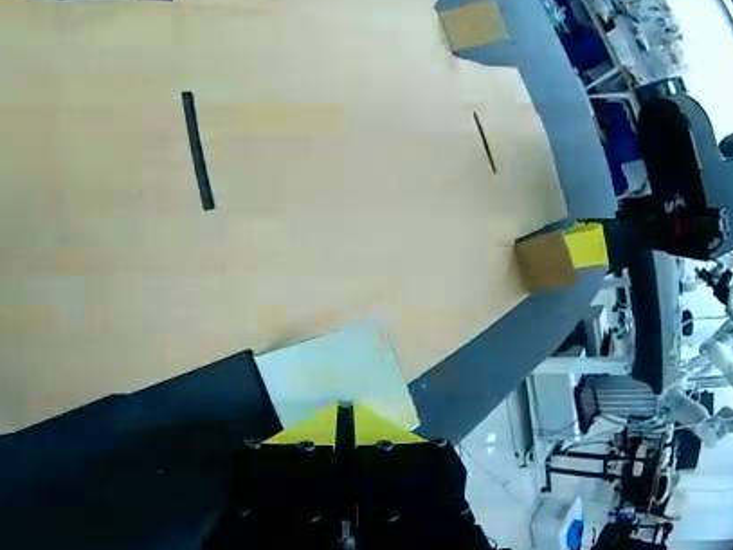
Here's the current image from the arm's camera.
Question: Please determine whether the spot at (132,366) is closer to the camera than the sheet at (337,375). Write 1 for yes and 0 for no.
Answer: 1

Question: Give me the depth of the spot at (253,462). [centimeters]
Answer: Roughly 7.6 cm.

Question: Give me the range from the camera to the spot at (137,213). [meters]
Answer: Estimated at 0.096 m.

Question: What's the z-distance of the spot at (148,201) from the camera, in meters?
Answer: About 0.099 m.

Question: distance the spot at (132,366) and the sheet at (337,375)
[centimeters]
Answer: The distance is about 6.6 cm.

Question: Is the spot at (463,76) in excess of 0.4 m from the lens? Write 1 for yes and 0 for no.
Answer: 0

